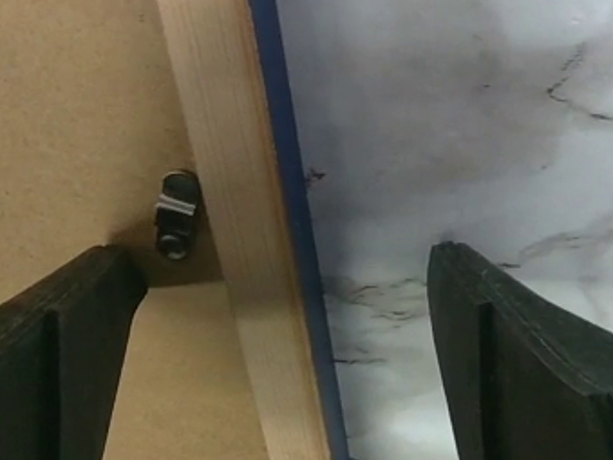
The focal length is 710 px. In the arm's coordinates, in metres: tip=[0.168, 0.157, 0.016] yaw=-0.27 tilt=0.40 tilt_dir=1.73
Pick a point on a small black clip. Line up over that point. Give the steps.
Small black clip: at (181, 200)
Where the gripper would land: (279, 262)
Error right in the picture ≈ -0.020 m
Error up in the picture ≈ 0.014 m
Picture right, in the arm's axes = (cos(yaw), sin(yaw)) = (cos(-0.27), sin(-0.27)) = (0.964, -0.267)
Picture up, in the arm's axes = (-sin(yaw), cos(yaw)) = (0.267, 0.964)
Move = error right × picture right + error up × picture up = -0.020 × (0.964, -0.267) + 0.014 × (0.267, 0.964) = (-0.016, 0.019) m
New position = tip + move = (0.168, 0.157) + (-0.016, 0.019) = (0.152, 0.176) m
Distance to move = √((-0.016)² + 0.019²) = 0.025 m
Lined up to begin with (within 0.02 m)? 0.025 ≥ 0.02, so no
